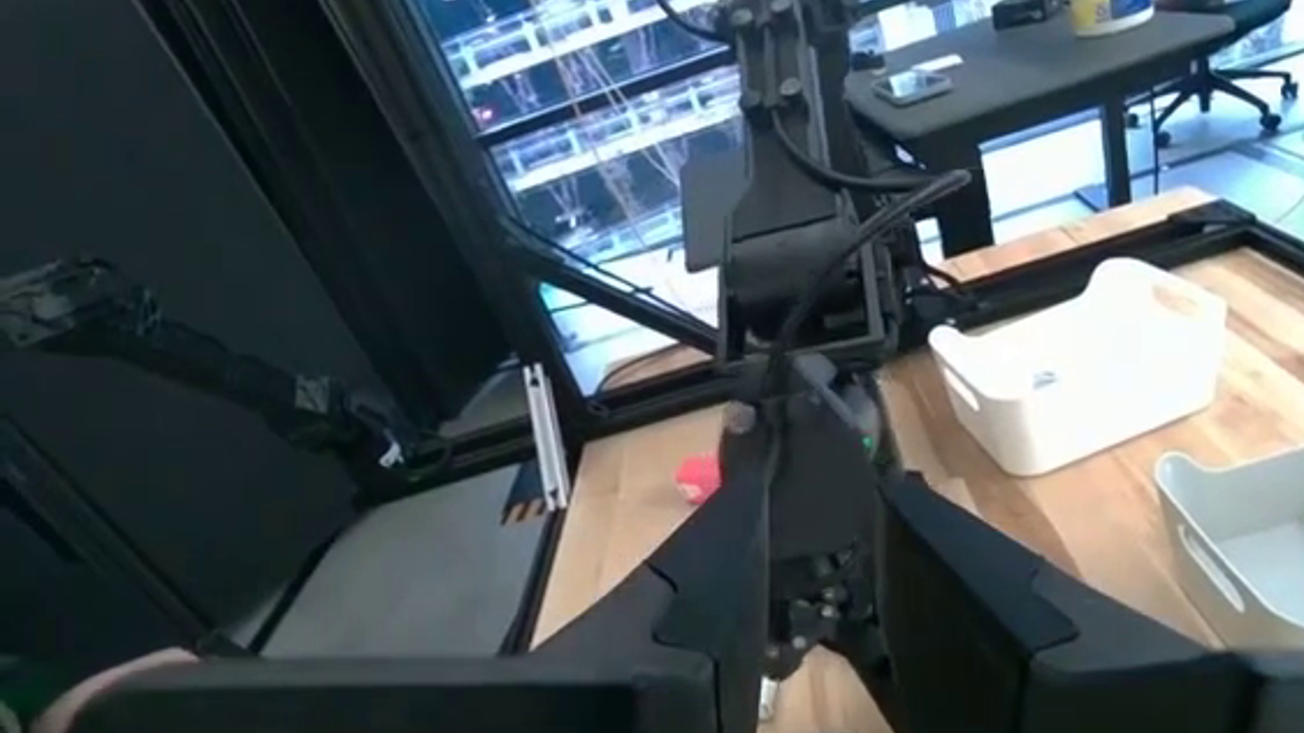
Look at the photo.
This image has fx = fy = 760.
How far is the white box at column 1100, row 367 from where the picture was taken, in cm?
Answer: 53.5 centimeters
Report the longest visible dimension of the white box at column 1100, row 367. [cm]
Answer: 20.7 centimeters
